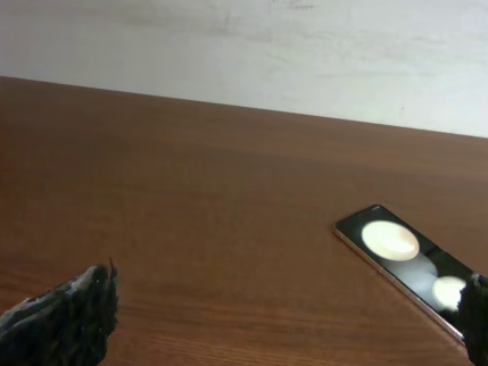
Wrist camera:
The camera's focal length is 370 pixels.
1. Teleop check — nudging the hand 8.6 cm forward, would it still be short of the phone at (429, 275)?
Yes
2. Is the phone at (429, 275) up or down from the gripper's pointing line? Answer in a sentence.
For pointing at the phone at (429, 275), the required vertical shift in gripper coordinates is down.
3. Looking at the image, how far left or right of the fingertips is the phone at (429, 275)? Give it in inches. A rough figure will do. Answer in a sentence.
Laterally, the phone at (429, 275) lies away from the gripper tips by 5 in to the right.
